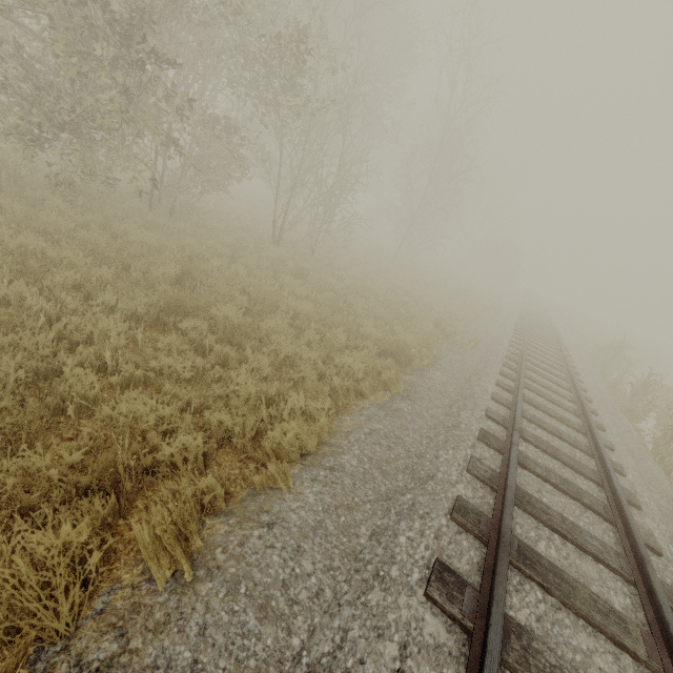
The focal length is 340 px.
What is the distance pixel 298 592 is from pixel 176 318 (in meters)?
4.81

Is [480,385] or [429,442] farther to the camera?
[480,385]

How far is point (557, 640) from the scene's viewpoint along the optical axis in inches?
109

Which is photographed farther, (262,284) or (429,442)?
(262,284)

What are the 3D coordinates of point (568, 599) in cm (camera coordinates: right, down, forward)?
(214, 243, 311)

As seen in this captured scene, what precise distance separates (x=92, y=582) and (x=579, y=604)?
159 inches

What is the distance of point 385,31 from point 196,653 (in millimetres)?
33112

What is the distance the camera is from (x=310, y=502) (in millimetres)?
3262

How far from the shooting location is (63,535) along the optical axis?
210cm

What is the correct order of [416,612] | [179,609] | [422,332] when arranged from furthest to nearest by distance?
[422,332]
[416,612]
[179,609]

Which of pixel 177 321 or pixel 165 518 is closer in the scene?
pixel 165 518

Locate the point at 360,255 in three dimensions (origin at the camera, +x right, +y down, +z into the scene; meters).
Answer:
(1.52, -5.24, 21.64)

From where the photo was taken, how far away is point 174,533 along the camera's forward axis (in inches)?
93.2

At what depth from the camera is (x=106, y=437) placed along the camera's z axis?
368cm

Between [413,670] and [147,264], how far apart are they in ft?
25.8

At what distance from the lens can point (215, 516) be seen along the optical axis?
3012mm

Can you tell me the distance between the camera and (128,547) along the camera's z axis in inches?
109

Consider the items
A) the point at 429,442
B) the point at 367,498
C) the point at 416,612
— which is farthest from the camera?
the point at 429,442

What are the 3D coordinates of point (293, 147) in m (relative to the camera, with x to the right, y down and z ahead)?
(-1.63, -7.23, 12.89)

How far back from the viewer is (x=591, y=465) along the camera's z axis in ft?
19.4

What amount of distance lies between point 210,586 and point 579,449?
6.69 meters

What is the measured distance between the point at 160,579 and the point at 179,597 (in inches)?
7.2

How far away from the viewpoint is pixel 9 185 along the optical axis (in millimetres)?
8195
